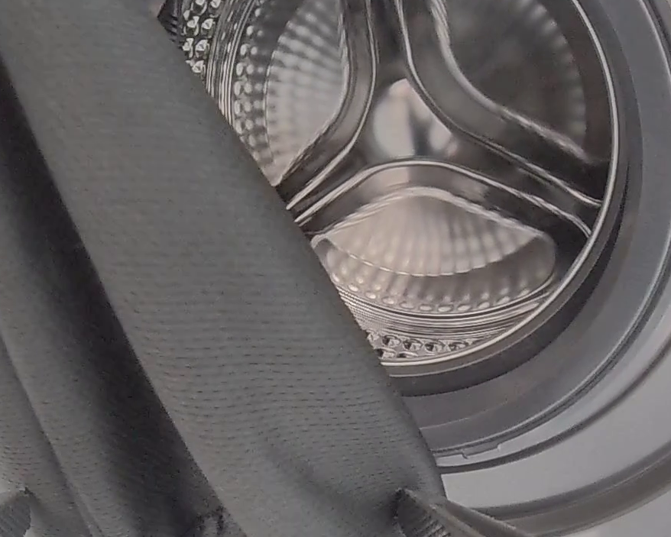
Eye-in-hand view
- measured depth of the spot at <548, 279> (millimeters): 431
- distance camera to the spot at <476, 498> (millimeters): 209
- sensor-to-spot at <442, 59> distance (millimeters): 399
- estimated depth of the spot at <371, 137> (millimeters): 455
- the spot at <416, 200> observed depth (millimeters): 468
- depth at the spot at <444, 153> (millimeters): 429
